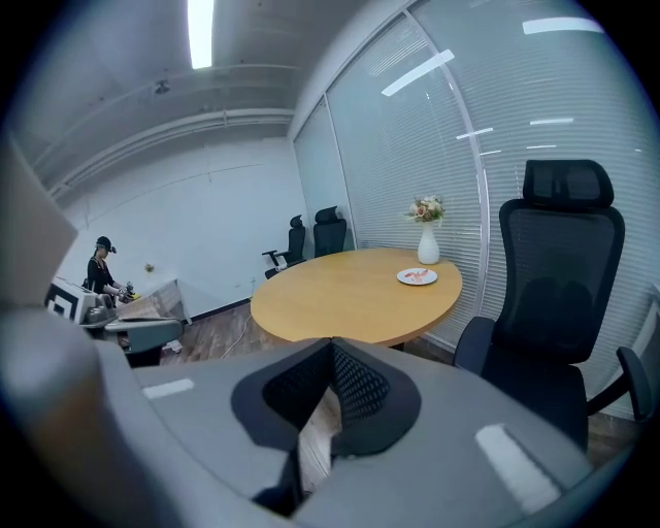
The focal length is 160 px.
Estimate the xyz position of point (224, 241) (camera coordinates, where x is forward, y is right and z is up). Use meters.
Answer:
(2.087, -1.633, 0.292)

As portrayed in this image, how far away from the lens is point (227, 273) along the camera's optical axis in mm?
2165

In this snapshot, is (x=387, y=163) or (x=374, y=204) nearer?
(x=387, y=163)

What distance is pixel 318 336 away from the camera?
36.6 cm

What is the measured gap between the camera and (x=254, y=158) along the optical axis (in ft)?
6.818

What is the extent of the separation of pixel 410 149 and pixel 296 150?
1960 millimetres

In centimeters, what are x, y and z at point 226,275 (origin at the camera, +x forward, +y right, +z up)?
(215.9, -164.5, -23.2)

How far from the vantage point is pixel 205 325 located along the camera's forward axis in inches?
72.41

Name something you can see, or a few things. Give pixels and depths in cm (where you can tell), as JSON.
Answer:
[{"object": "person", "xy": [102, 271]}, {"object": "white vase", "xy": [427, 248], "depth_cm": 64.9}]

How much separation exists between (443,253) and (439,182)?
1.371 feet

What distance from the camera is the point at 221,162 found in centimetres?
186.4

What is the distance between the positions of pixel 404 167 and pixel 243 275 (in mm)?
2499

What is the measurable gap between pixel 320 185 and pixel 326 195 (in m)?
0.183

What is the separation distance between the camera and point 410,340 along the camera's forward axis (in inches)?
43.98

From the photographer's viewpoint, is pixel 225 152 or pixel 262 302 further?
pixel 225 152

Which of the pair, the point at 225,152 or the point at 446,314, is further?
the point at 225,152

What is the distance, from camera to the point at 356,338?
0.339m

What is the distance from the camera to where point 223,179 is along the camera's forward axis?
76.11 inches
